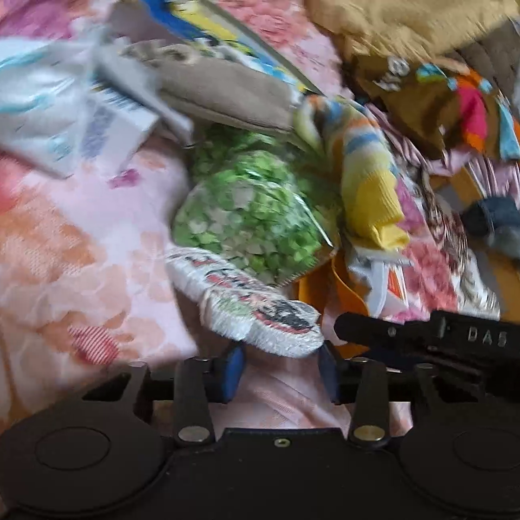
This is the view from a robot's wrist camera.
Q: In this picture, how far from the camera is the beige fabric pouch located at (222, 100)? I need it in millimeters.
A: 156 millimeters.
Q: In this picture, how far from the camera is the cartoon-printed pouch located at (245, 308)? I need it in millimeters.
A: 136 millimeters.
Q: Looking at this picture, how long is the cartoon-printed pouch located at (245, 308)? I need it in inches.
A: 3.3 inches.
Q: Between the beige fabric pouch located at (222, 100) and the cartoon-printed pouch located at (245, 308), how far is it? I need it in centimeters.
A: 12.4 centimeters.
